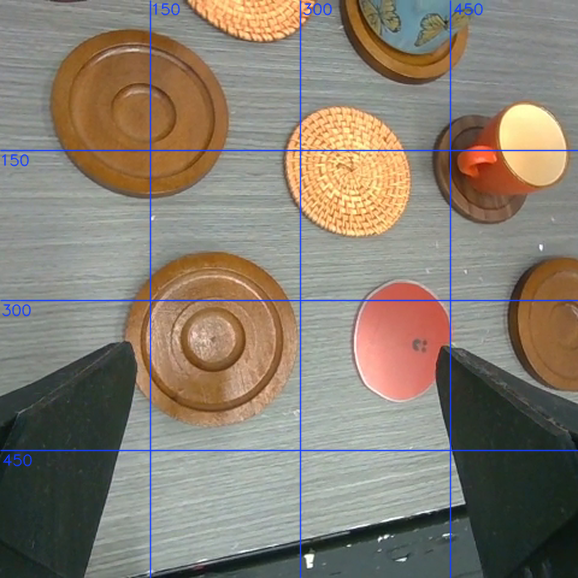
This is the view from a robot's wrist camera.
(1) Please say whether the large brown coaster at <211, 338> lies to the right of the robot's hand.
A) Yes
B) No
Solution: B
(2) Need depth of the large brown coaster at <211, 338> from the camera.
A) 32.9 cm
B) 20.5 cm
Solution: A
